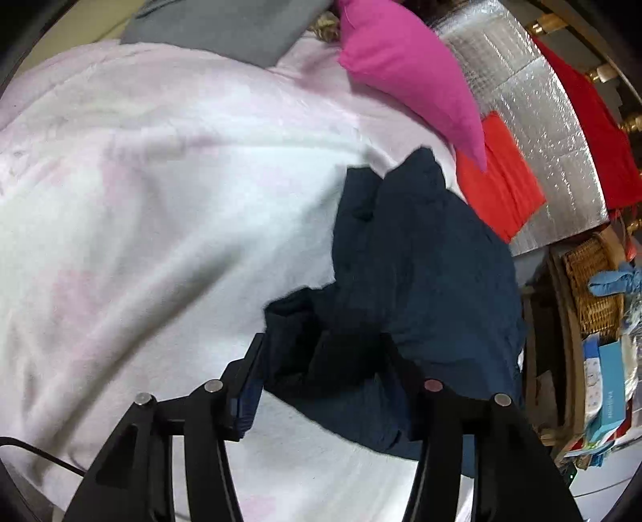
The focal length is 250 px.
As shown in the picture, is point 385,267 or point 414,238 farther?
point 414,238

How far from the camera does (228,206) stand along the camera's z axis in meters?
0.15

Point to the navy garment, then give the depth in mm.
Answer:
[421, 257], 179 mm

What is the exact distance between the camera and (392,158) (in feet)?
1.22

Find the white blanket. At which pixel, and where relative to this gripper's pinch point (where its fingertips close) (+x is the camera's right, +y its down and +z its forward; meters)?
(161,201), offset (-0.101, -0.082, -0.003)

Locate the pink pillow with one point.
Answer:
(405, 68)

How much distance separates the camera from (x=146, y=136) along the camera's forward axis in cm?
12.7

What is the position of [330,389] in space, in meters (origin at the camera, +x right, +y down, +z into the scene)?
(0.005, 0.060, 0.119)

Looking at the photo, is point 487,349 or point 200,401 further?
point 487,349

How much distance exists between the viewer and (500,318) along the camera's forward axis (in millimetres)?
242

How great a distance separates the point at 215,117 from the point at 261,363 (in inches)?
8.13

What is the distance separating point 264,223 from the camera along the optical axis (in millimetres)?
169

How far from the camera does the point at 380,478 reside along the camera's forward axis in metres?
0.16

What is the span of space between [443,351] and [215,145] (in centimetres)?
24.2

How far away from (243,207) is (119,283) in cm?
9.8

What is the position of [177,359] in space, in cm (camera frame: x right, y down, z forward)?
(-7.8, 4.6, 11.3)

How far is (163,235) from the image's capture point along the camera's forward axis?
0.12 meters

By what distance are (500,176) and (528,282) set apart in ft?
2.21

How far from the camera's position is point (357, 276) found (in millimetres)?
149

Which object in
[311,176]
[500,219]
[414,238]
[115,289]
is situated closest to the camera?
[115,289]
